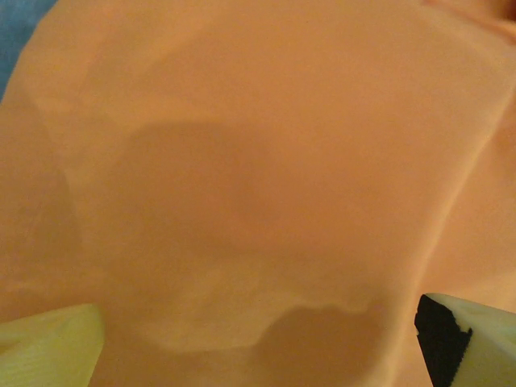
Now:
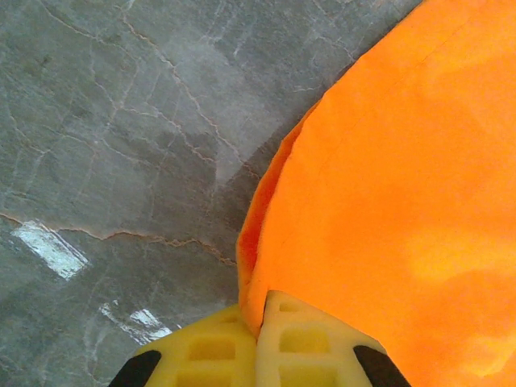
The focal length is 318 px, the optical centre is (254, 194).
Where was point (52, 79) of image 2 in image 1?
out of view
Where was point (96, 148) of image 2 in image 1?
out of view
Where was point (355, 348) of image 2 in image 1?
on the gripper
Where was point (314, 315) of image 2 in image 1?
moved
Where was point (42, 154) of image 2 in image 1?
out of view
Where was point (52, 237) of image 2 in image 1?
out of view
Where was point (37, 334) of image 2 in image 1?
out of view
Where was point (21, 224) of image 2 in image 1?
out of view
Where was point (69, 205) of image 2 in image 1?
out of view
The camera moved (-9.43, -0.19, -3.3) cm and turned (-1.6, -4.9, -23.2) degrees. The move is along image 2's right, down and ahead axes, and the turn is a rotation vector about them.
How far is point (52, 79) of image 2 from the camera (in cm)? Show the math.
Same point in image 1: out of view, so can't triangulate
Estimated depth ≈ 10.7 cm
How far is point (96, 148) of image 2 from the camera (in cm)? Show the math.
Same point in image 1: out of view, so can't triangulate
Estimated depth ≈ 11.2 cm
